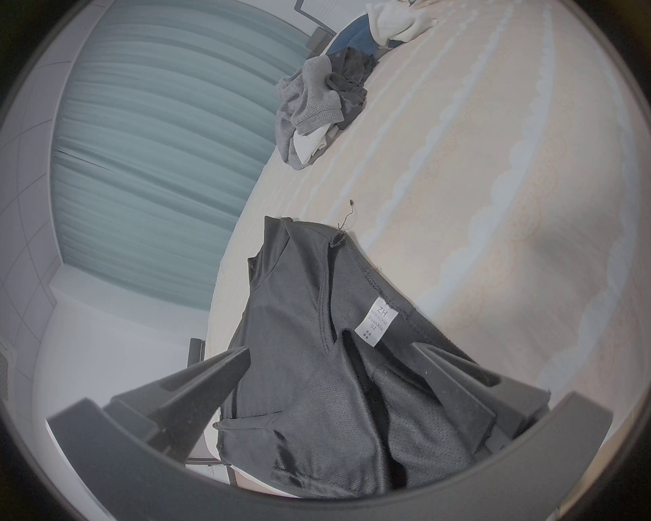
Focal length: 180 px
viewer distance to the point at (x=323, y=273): 7.0in
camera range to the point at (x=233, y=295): 21.4in
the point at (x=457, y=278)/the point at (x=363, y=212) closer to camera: the point at (x=457, y=278)
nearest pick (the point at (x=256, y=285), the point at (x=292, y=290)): the point at (x=292, y=290)
